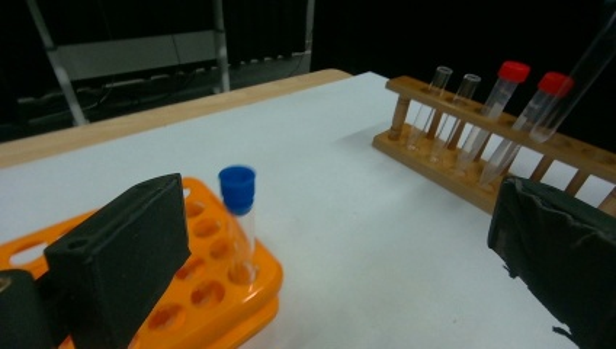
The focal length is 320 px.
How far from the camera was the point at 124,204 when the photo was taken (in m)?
0.07

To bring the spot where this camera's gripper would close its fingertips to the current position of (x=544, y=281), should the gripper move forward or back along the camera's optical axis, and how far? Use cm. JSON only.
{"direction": "back", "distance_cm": 4.5}

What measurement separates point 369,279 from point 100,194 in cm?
25.6

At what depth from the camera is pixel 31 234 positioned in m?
0.19

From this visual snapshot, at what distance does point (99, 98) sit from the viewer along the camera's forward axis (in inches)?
69.94

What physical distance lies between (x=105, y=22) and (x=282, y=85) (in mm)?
1499

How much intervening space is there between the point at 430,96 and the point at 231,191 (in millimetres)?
258

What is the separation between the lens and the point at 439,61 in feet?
3.32

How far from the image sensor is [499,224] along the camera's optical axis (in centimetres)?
8.1

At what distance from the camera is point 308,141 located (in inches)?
15.66

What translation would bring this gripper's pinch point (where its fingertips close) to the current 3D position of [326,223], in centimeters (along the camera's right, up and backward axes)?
(0.7, -3.6, -17.3)

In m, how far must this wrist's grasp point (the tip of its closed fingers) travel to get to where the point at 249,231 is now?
0.06

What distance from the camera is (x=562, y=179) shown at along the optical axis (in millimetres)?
367

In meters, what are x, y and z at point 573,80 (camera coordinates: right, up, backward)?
(0.201, 0.071, -0.237)

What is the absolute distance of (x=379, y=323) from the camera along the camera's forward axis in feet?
0.70

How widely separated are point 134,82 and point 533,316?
224.8 cm

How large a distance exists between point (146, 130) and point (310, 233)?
29.3cm

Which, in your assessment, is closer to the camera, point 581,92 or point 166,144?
point 581,92

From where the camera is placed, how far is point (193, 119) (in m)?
0.42

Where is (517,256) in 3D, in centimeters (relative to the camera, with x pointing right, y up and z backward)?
(5.1, -2.0, -7.5)

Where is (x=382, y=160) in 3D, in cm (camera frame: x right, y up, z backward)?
(8.9, 1.7, -37.5)

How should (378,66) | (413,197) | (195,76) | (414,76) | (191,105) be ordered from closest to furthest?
(413,197) → (191,105) → (414,76) → (378,66) → (195,76)

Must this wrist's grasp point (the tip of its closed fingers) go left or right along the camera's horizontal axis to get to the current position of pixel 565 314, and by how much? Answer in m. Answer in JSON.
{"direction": "right", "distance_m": 0.044}

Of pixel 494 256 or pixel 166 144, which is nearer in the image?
pixel 494 256

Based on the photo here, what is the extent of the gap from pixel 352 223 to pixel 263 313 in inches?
4.91

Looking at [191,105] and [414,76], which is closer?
[191,105]

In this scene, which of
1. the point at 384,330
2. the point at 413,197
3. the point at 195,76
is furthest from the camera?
the point at 195,76
